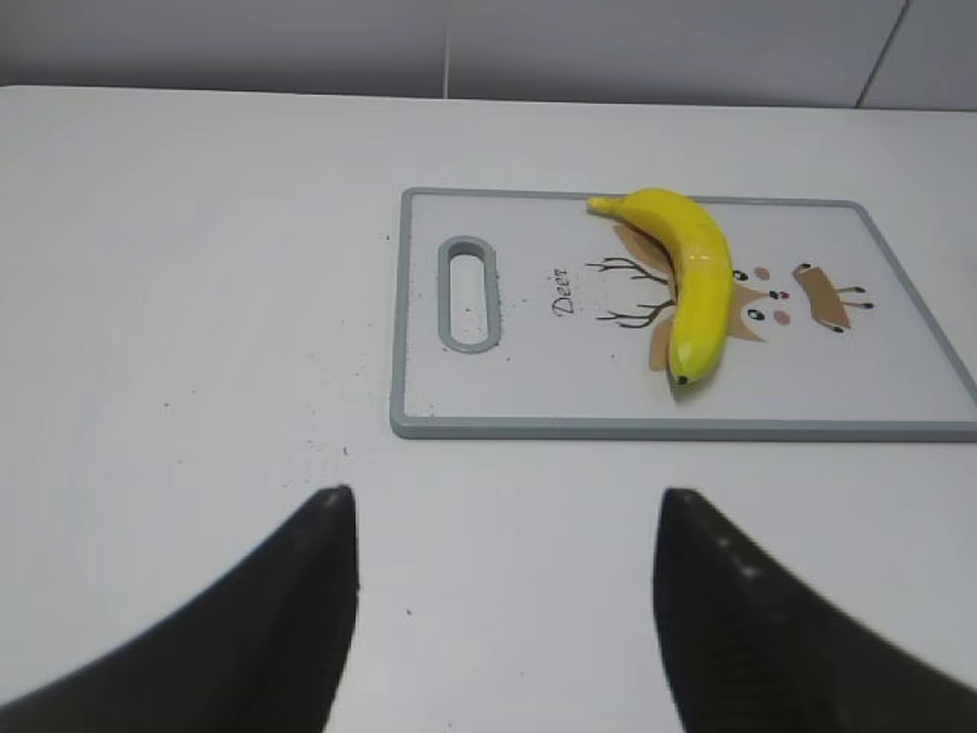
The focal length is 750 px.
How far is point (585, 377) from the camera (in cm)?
45.2
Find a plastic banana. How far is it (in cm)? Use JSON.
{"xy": [666, 214], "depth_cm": 51.6}
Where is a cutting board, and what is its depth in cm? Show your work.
Pixel: (538, 304)
Edges: (398, 312), (932, 316)
Apparent span = sqrt((932 - 398)^2 + (316 - 312)^2) = 534 px
Physical span: about 35.9 cm
Distance = focal length * physical span / apparent span = 750 * 35.9 / 534 = 50.4 cm
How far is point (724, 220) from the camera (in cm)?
56.4
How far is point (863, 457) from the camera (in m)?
0.436
